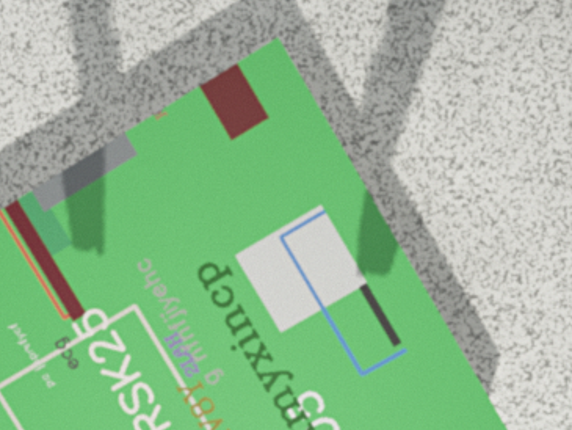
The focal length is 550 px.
The distance from the book at column 143, row 336 to the point at column 495, row 96 is 0.141 m.
Between the point at column 414, row 40 and the book at column 143, row 336, the one that lies farther from the camera is the point at column 414, row 40.
Relative to the camera, the point at column 495, row 96 sits at a depth of 0.195 m.
The depth of the point at column 354, row 407 is 0.171 m.
The 3D distance between the point at column 38, row 30 and the point at column 414, row 40 comes to 0.129 m.
